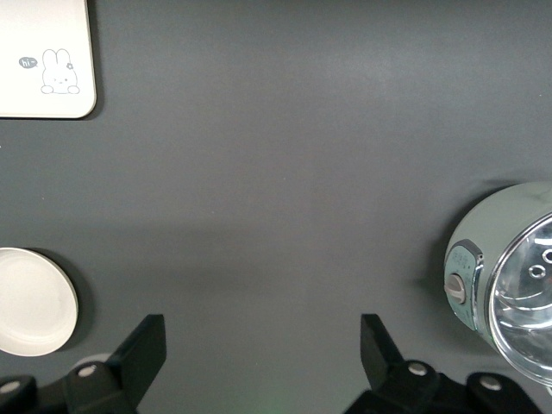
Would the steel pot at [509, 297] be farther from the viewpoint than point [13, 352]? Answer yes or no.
no
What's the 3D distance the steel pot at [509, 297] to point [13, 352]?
816 millimeters
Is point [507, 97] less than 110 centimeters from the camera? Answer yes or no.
yes
